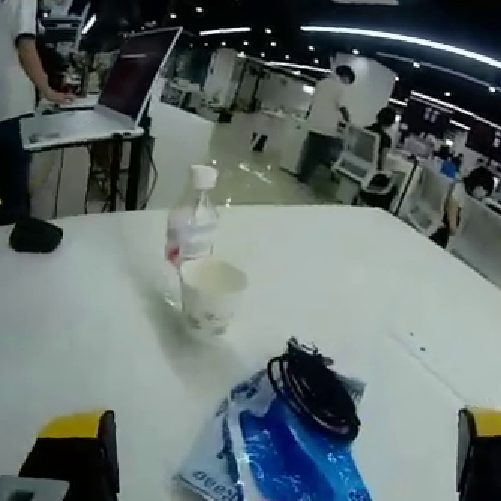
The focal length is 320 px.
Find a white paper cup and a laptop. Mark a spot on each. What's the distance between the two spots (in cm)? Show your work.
White paper cup: pixel (216, 297), depth ≈ 30.4 cm
Laptop: pixel (117, 111), depth ≈ 59.6 cm
Gap in the image plane ≈ 52.4 cm
Depth gap = 59.6 - 30.4 = 29.2 cm
Total distance = √(gap in the image plane² + depth gap²) = √(52.4² + 29.2²) = 60.0 cm
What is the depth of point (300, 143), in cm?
415.7
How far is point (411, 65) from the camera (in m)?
4.52
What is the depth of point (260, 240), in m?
0.61
